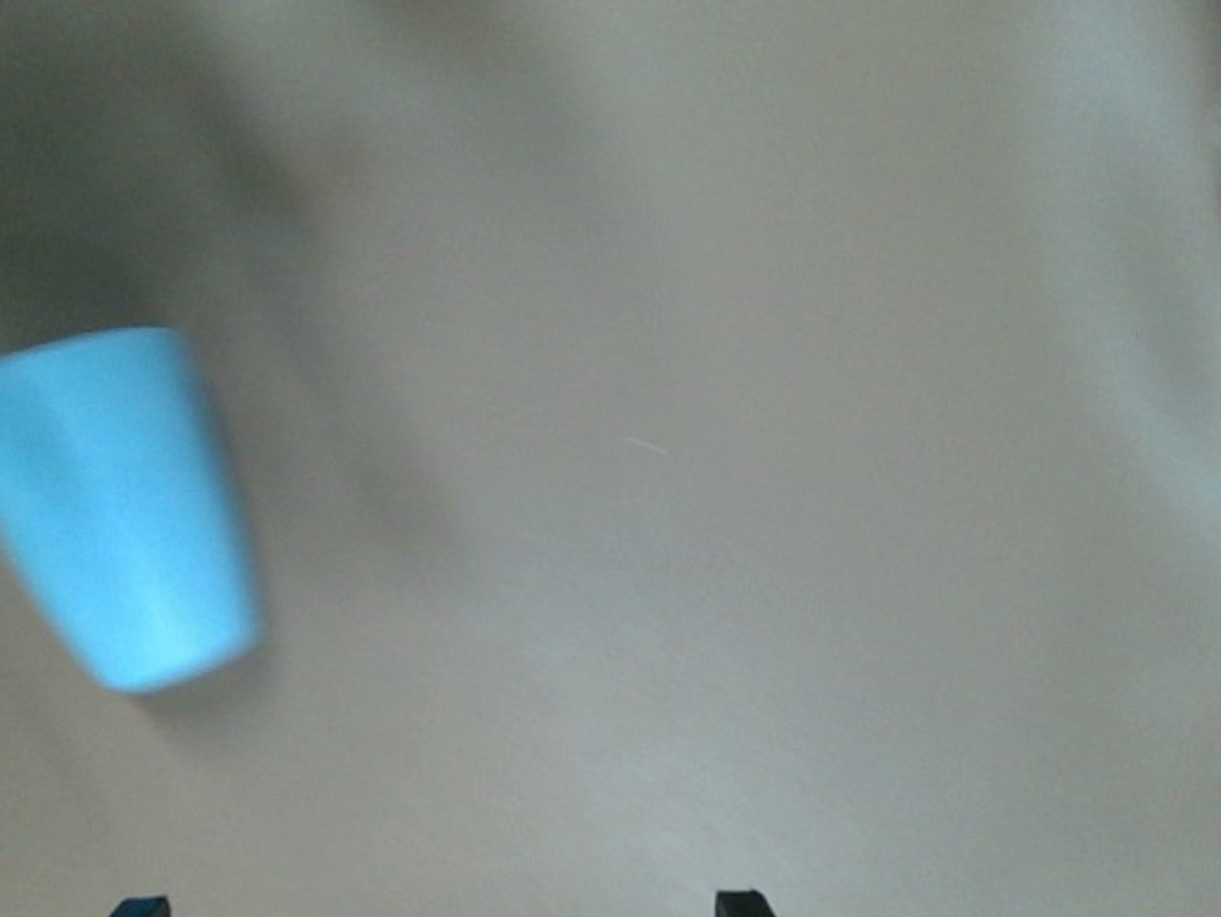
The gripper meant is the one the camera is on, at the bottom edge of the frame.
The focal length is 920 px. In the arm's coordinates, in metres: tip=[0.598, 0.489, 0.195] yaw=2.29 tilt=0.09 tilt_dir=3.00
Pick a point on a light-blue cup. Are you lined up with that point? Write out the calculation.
Light-blue cup: at (81, 440)
Spot straight below the gripper: (440, 704)
Gap right in the image ≈ -0.108 m
Gap up in the image ≈ 0.096 m
Image right, in the arm's axes = (cos(yaw), sin(yaw)) = (cos(2.29), sin(2.29)) = (-0.659, 0.752)
Image up, in the arm's axes = (-sin(yaw), cos(yaw)) = (-0.752, -0.659)
Move = gap right × image right + gap up × image up = -0.108 × (-0.659, 0.752) + 0.096 × (-0.752, -0.659) = (-0.001, -0.144) m
New position = tip + move = (0.598, 0.489) + (-0.001, -0.144) = (0.597, 0.345) m
Length of the move = √((-0.001)² + (-0.144)²) = 0.144 m
Lined up (within 0.02 m)? 0.144 ≥ 0.02, so no
